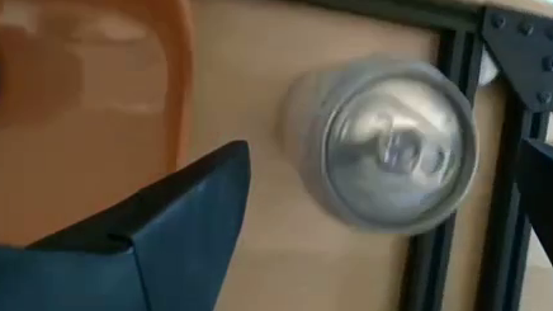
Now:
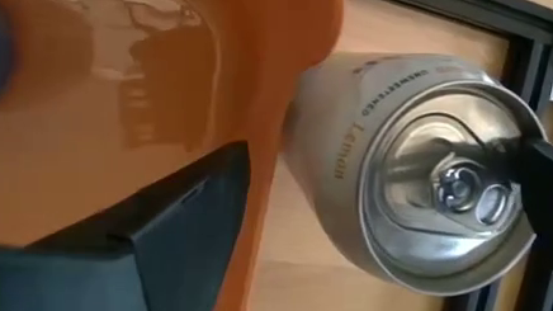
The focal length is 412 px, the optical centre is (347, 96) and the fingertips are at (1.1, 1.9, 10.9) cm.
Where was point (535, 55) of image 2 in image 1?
[459, 43]
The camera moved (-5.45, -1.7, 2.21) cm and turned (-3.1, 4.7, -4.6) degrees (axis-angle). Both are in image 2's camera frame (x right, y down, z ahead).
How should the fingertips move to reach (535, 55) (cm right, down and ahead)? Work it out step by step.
Same point in image 1: (459, 43)
Lens distortion: small
With the camera's turn undone = (459, 43) rotated by (3.1, -4.7, 4.6) degrees = (429, 29)
Parallax in x = 429 - 535 = -106 px
Pixels from centre = 429 - 347 = 82 px
Depth = (focal length × move right - pixels from centre × move ahead) / parallax = (412 × (-5.45) - 82 × 2.21) / (-106) = (-2245.4 - 181.22) / (-106) = -2426.62 / (-106) = 22.9 cm
Right of the camera = (x - centre x) × depth / focal length = (535 - 347) × 22.9 / 412 = 10.4 cm
Down from the camera = (y - centre y) × depth / focal length = (55 - 96) × 22.9 / 412 = -2.3 cm
From the fingertips = (right, down, depth) - fingertips = (10.4, -2.3, 22.9) - (1.1, 1.9, 10.9) = (9.3, -4.2, 12.0) cm
Is that point where the fingertips would close? no
